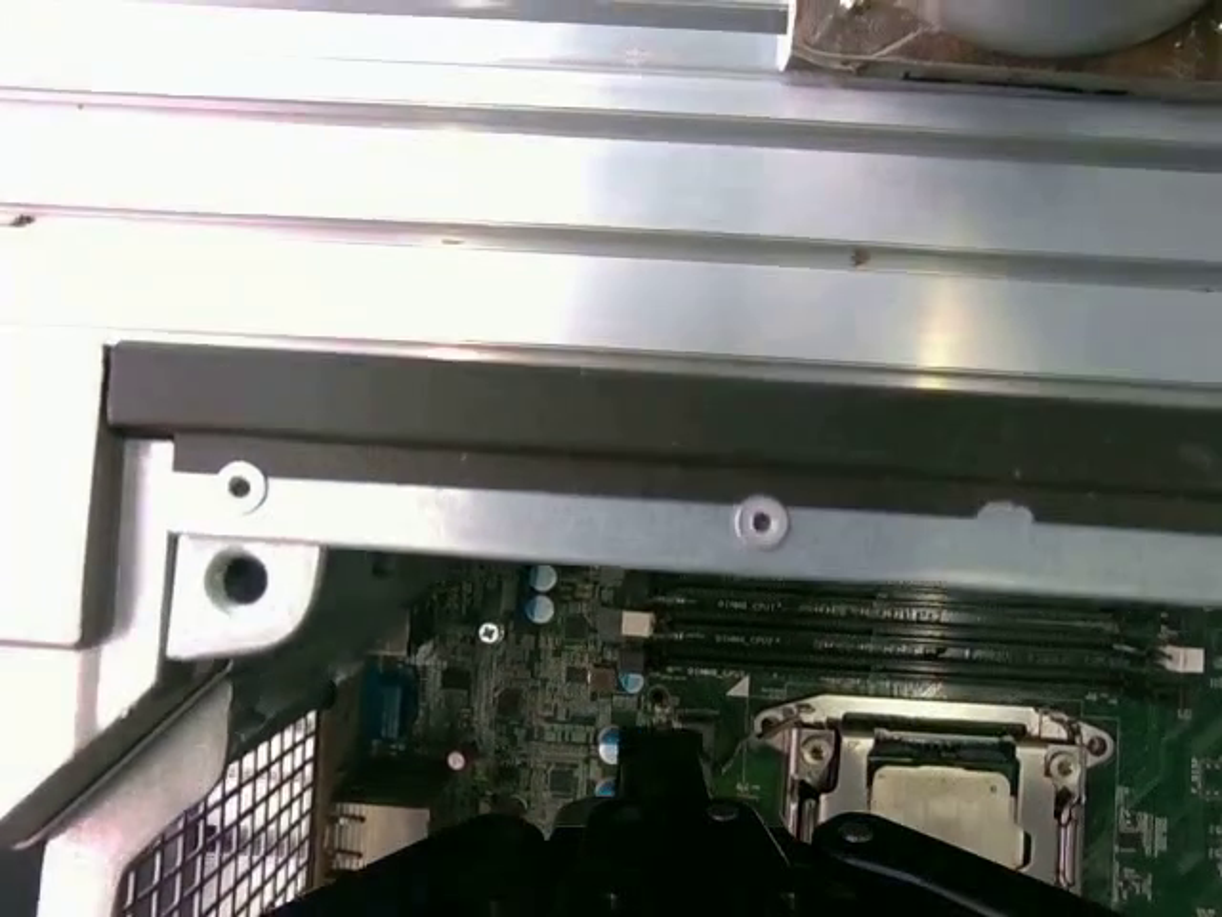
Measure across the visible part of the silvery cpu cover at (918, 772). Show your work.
Actual size ≈ 9.4 cm
Edge pixels: (752, 740), (1084, 804)
Size in the image = √((1084 - 752)² + (804 - 740)²) = 338 px
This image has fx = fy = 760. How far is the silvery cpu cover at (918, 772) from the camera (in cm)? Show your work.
Depth = focal length × actual size / size in the image = 760 × 9.4 / 338 = 21.1 cm
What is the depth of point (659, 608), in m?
0.215
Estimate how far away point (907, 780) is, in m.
0.208
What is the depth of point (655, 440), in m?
0.071
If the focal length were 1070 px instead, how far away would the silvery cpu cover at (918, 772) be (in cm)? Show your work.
Depth = focal length × actual size / size in the image = 1070 × 9.4 / 338 = 29.8 cm
